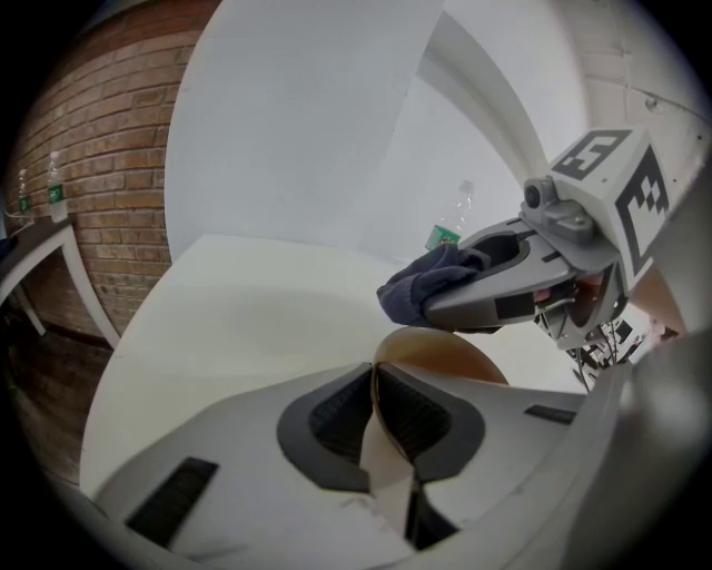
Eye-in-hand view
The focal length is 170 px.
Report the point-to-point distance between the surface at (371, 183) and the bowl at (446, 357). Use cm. 33.8
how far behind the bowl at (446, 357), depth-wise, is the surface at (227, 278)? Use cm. 5.6
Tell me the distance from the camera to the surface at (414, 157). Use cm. 36.5
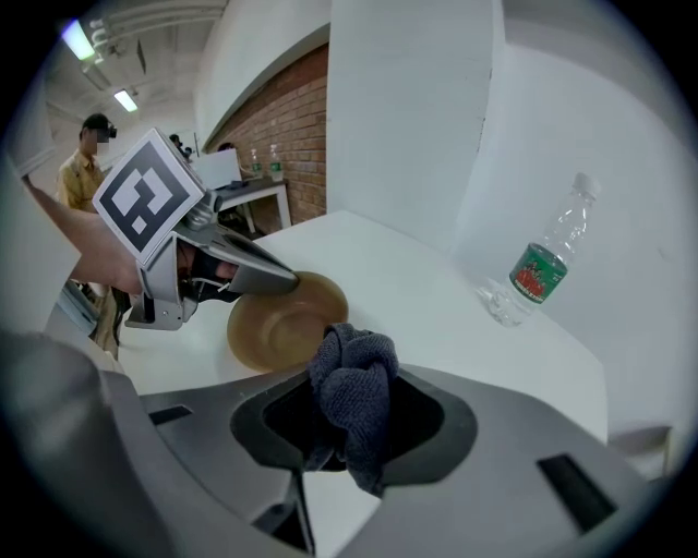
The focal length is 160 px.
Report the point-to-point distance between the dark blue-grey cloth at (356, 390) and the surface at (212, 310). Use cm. 25.1
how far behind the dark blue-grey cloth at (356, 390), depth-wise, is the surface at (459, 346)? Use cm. 11.6
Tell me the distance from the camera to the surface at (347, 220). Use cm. 43.5
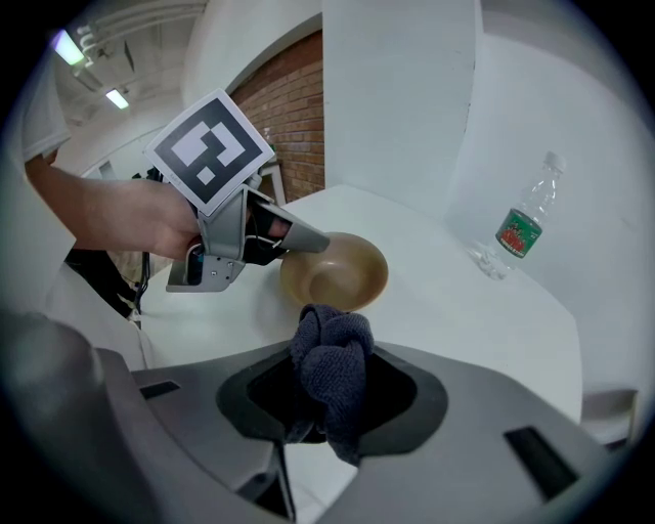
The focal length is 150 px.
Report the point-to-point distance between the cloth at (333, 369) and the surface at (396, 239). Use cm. 27.0
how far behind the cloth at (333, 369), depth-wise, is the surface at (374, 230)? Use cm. 24.0
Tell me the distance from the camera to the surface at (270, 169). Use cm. 98.2
